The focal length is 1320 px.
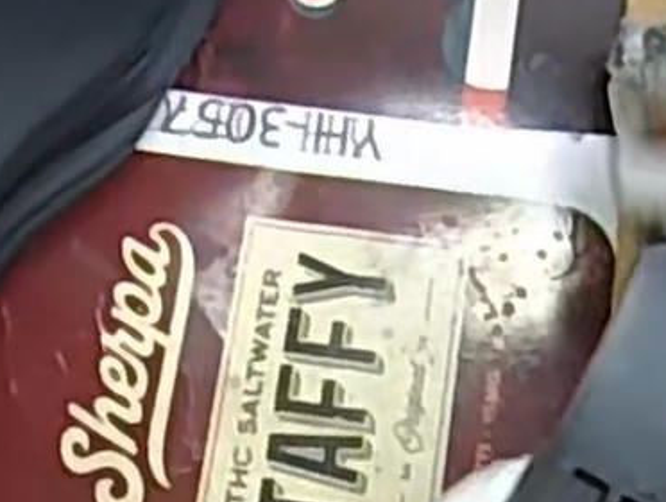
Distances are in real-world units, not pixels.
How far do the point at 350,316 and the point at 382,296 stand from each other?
0.01 metres

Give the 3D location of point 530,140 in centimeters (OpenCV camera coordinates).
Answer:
(6.4, -3.5, 42.1)

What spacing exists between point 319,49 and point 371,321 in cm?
9.3

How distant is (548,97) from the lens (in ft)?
1.39

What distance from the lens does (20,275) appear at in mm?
418

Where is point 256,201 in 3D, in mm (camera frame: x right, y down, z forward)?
(-24, -16, 425)

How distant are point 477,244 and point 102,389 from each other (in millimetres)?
125

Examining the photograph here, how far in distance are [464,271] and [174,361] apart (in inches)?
3.74

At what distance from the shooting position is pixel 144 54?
1.291ft

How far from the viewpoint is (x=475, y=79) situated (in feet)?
1.40

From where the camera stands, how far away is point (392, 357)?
410 millimetres

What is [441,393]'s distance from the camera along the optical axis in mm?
407

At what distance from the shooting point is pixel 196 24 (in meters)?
0.42

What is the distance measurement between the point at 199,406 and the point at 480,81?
13.7cm

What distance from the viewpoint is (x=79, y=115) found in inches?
15.11

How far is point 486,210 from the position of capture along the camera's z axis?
1.374 feet

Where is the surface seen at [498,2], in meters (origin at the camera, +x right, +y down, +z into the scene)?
(0.055, -0.082, 0.433)
